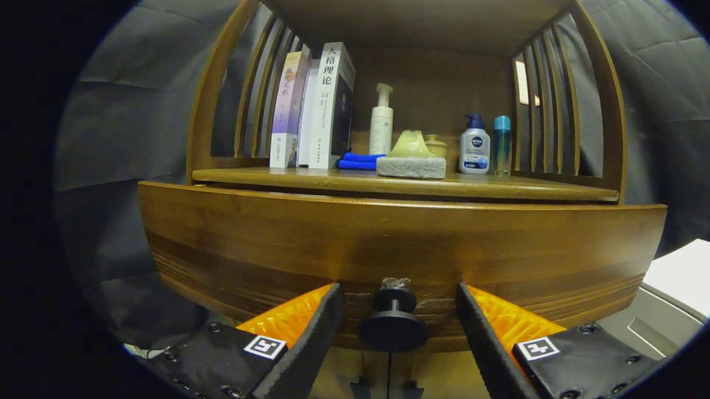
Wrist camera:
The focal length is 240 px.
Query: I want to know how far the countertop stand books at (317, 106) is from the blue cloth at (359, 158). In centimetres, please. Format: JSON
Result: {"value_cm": 12.5}
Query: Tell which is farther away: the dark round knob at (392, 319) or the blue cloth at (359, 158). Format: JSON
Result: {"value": "blue cloth"}
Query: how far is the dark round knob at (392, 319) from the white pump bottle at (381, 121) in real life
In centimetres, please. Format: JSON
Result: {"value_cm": 40.6}
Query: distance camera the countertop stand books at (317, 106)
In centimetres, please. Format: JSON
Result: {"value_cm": 36.9}
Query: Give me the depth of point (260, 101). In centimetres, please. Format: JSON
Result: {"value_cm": 38.4}
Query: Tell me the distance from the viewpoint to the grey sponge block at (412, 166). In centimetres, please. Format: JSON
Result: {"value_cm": 21.8}
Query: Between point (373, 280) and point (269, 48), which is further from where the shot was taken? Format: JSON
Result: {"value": "point (269, 48)"}
